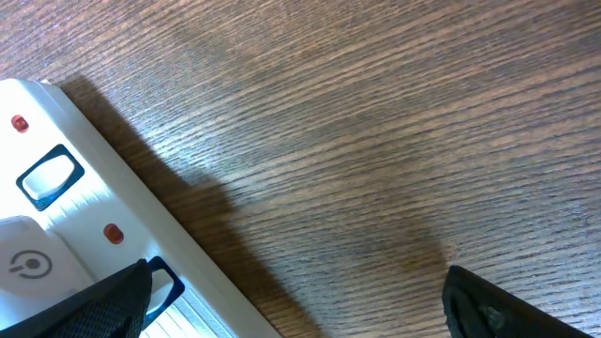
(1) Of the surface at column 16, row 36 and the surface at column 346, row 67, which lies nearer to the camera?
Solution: The surface at column 346, row 67
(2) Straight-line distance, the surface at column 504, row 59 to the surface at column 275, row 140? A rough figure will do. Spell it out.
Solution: Seven centimetres
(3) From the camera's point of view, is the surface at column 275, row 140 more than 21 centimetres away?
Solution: No
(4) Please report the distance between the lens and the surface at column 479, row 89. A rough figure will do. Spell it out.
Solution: Nine centimetres
